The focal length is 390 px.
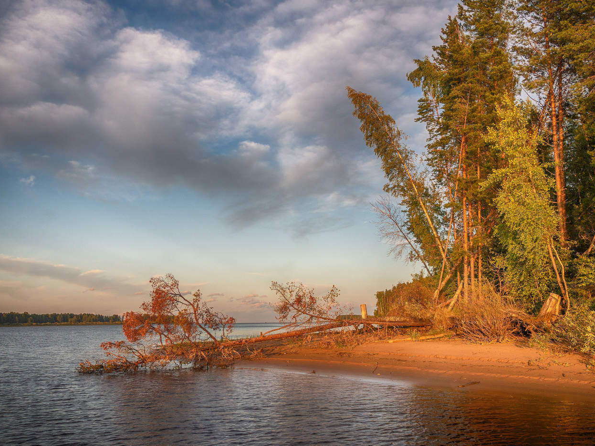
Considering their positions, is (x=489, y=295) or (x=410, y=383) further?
(x=489, y=295)

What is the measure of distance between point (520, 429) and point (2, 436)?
12.4 metres

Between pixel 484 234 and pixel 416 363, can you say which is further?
pixel 484 234

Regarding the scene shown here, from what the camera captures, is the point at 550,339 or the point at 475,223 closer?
the point at 550,339

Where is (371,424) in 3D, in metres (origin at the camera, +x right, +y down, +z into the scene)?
(1.78, 4.84, 9.46)

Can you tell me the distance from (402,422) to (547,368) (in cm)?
794

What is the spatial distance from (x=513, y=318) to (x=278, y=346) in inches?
555

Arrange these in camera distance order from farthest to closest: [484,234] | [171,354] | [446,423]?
[484,234] > [171,354] > [446,423]

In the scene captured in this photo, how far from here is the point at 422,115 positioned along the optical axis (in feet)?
100

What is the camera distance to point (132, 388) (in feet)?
52.3

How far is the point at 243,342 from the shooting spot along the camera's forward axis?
884 inches

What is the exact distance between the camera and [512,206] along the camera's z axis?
20.8 metres

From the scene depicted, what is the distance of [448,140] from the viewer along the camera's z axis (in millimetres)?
28899

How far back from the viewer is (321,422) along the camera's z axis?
9836 millimetres

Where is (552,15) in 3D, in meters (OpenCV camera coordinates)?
(15.24, -12.42, 23.66)

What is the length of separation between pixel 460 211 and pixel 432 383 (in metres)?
17.5

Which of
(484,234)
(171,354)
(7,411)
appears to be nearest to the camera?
(7,411)

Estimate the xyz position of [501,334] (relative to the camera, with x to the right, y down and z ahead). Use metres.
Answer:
(9.68, 5.31, 18.80)

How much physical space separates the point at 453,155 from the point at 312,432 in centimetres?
2446

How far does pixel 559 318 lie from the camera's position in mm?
17718

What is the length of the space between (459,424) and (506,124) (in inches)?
705

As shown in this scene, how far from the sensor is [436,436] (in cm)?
841

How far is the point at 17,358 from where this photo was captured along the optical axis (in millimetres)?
31437
